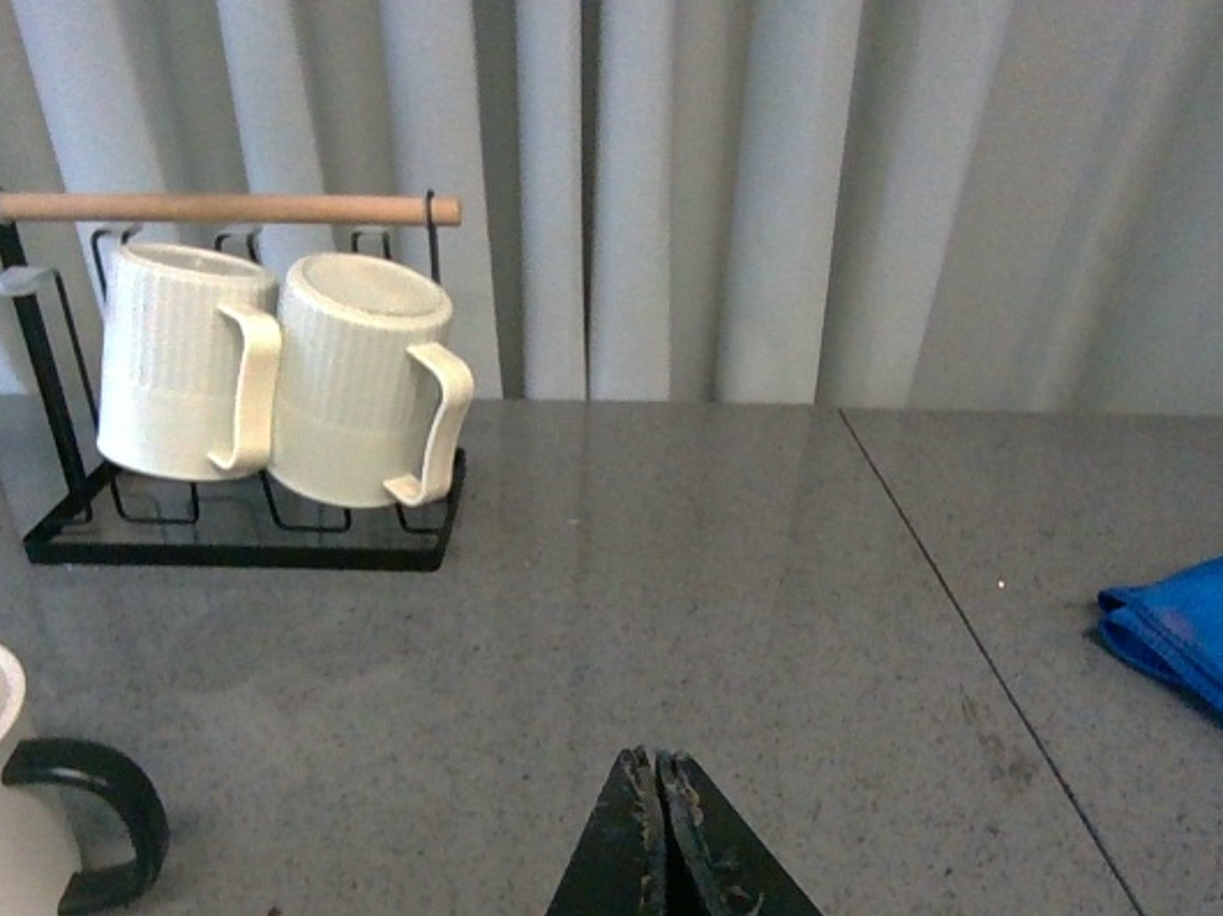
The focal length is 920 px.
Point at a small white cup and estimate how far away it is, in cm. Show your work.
Location: (192, 335)
Edge pixels: (178, 479), (202, 250)
Size in pixels = sqrt((202 - 178)^2 + (479 - 250)^2) = 230 px
Actual size ≈ 11.5 cm
Depth = focal length * actual size / size in pixels = 920 * 11.5 / 230 = 46.0 cm
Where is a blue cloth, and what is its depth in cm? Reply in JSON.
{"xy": [1203, 628], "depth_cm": 41.2}
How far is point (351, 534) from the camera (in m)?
0.529
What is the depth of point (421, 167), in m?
0.636
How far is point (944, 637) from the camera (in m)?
0.448
